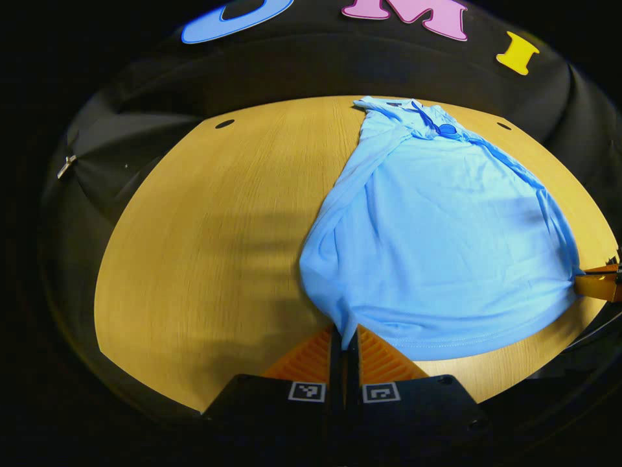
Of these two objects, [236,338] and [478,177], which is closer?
[236,338]

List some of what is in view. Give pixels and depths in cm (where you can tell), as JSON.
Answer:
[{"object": "metal clip", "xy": [65, 167]}, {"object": "light wood-grain tabletop", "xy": [206, 259], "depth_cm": 19.7}]

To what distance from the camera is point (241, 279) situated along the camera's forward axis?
17.8 cm

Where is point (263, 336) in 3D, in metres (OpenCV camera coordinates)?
(-0.041, 0.091, 0.144)

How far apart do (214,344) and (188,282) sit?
7.8 cm

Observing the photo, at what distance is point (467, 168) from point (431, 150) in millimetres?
63

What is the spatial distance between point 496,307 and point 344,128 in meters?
0.362

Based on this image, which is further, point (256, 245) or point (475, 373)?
point (256, 245)

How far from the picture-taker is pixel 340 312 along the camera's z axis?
139 millimetres

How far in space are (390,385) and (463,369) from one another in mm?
106

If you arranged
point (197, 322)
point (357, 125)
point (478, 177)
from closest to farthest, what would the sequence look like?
point (197, 322), point (478, 177), point (357, 125)

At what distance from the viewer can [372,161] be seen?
23.3 centimetres

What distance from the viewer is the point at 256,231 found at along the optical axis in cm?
20.8

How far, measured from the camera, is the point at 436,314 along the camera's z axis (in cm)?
12.6

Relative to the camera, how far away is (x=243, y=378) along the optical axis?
2.68 inches

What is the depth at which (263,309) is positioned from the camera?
0.158 metres

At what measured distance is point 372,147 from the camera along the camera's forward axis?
254 millimetres

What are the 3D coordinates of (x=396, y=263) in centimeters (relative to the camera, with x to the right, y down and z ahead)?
(7.0, 2.9, 16.0)
